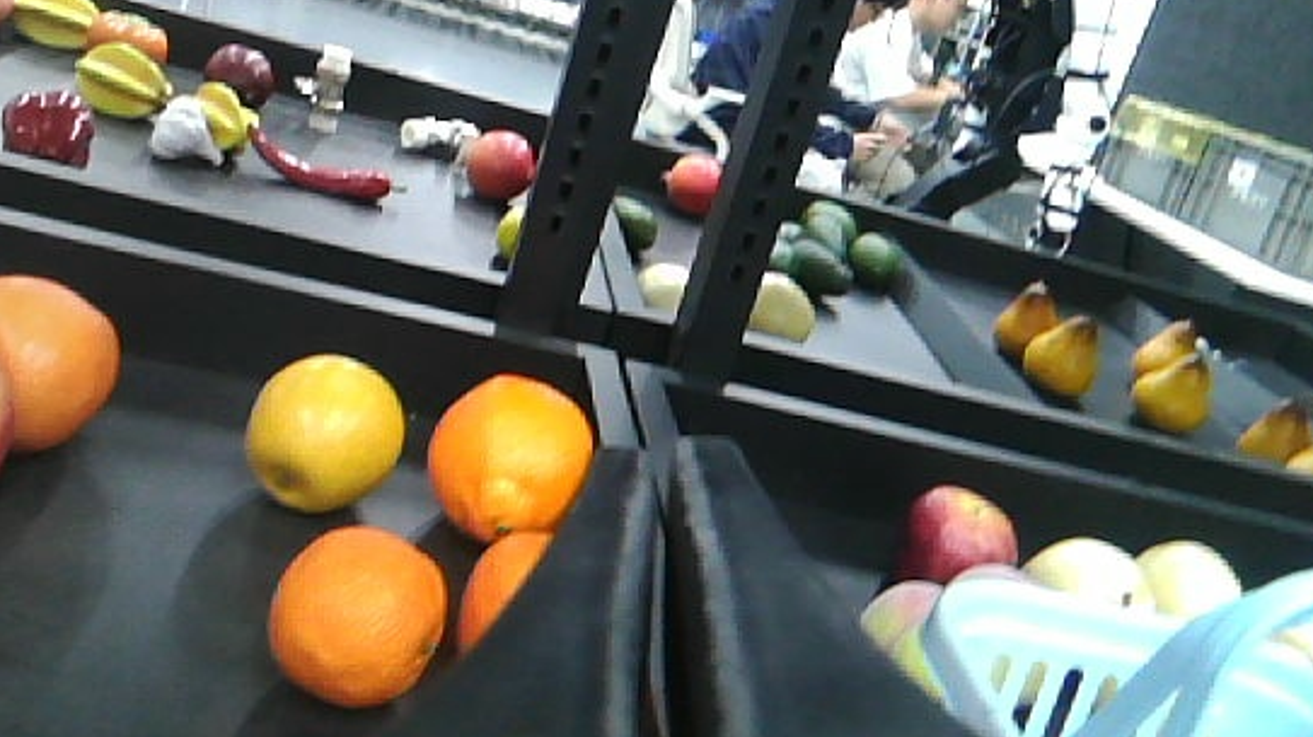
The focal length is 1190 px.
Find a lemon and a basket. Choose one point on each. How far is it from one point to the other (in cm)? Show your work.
Lemon: at (330, 421), depth ≈ 63.5 cm
Basket: at (1188, 733), depth ≈ 33.0 cm
Gap across the image ≈ 32.2 cm
Depth gap = 63.5 - 33.0 = 30.5 cm
Total distance = sqrt(gap across the image^2 + depth gap^2) = sqrt(32.2^2 + 30.5^2) = 44.4 cm
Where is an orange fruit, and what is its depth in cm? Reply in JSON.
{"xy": [49, 337], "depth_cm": 61.4}
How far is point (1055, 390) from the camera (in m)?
1.32
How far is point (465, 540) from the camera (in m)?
0.68
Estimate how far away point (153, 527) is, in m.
0.61
